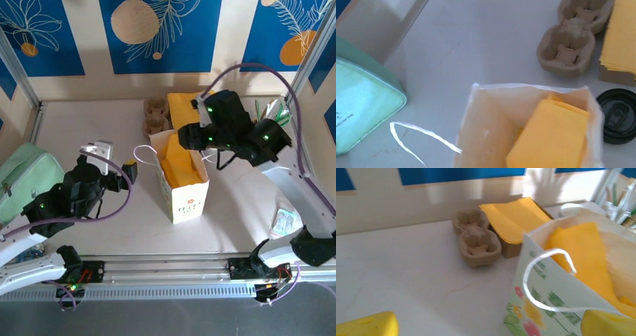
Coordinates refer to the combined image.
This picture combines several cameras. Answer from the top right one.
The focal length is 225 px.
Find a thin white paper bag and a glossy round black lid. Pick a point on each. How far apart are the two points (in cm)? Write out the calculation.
Thin white paper bag: pixel (486, 140), depth ≈ 26.5 cm
Glossy round black lid: pixel (621, 116), depth ≈ 39.0 cm
Gap in the image plane ≈ 22.0 cm
Depth gap = 39.0 - 26.5 = 12.5 cm
Straight-line distance = sqrt(gap in the image plane^2 + depth gap^2) = sqrt(22.0^2 + 12.5^2) = 25.3 cm
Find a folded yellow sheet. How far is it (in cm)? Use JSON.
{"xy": [544, 162], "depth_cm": 22.7}
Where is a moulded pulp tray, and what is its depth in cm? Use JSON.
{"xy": [576, 28], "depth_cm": 45.2}
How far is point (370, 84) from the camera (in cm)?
47.3
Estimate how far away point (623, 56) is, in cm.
41.3
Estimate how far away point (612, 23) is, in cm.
43.8
